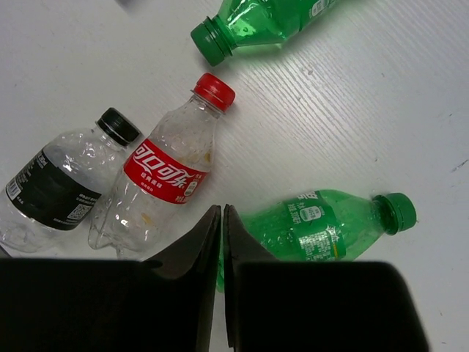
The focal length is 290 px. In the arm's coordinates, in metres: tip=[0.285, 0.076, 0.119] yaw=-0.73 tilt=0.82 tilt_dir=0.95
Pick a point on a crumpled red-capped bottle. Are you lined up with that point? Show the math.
Crumpled red-capped bottle: pixel (165, 180)
Spot straight below the gripper: (241, 189)
Offset right in the image: about -0.049 m
Offset up in the image: about 0.013 m
Image right, in the arm's axes = (cos(yaw), sin(yaw)) = (cos(-0.73), sin(-0.73)) = (0.745, -0.667)
Image up, in the arm's axes = (-sin(yaw), cos(yaw)) = (0.667, 0.745)
Move = offset right * image right + offset up * image up = -0.049 * (0.745, -0.667) + 0.013 * (0.667, 0.745) = (-0.028, 0.042) m
New position = tip + move = (0.285, 0.076) + (-0.028, 0.042) = (0.257, 0.118) m
Distance to move = sqrt((-0.028)^2 + 0.042^2) = 0.050 m
Lined up (within 0.02 m)? 0.050 >= 0.02, so no
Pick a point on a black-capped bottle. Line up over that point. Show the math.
Black-capped bottle: pixel (62, 184)
Spot straight below the gripper: (241, 189)
Offset right in the image: about -0.131 m
Offset up in the image: about 0.008 m
Image right, in the arm's axes = (cos(yaw), sin(yaw)) = (cos(-0.73), sin(-0.73)) = (0.745, -0.667)
Image up, in the arm's axes = (-sin(yaw), cos(yaw)) = (0.667, 0.745)
Move = offset right * image right + offset up * image up = -0.131 * (0.745, -0.667) + 0.008 * (0.667, 0.745) = (-0.092, 0.093) m
New position = tip + move = (0.285, 0.076) + (-0.092, 0.093) = (0.193, 0.169) m
Distance to move = sqrt((-0.092)^2 + 0.093^2) = 0.131 m
Lined up before moving (within 0.02 m)? 0.131 >= 0.02, so no
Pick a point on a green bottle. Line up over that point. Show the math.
Green bottle: pixel (315, 224)
Spot straight below the gripper: (241, 189)
Offset right in the image: about 0.056 m
Offset up in the image: about -0.017 m
Image right, in the arm's axes = (cos(yaw), sin(yaw)) = (cos(-0.73), sin(-0.73)) = (0.745, -0.667)
Image up, in the arm's axes = (-sin(yaw), cos(yaw)) = (0.667, 0.745)
Move = offset right * image right + offset up * image up = 0.056 * (0.745, -0.667) + (-0.017) * (0.667, 0.745) = (0.030, -0.050) m
New position = tip + move = (0.285, 0.076) + (0.030, -0.050) = (0.315, 0.026) m
Distance to move = sqrt(0.030^2 + (-0.050)^2) = 0.058 m
Lined up before moving (within 0.02 m)? 0.058 >= 0.02, so no
